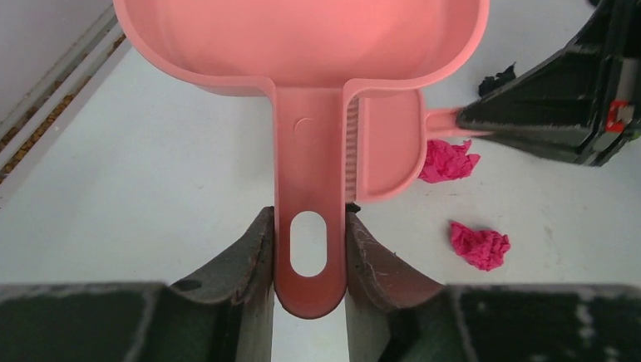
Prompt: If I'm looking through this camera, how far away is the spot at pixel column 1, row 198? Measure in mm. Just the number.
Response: 297

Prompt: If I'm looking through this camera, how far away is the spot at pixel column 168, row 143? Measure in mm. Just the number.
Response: 339

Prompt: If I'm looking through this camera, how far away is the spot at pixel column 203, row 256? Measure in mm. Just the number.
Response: 311

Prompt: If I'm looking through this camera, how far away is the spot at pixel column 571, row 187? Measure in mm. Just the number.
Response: 438

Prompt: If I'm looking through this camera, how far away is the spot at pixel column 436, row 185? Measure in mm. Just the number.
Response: 392

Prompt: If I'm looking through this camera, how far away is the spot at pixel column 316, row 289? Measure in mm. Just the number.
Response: 128

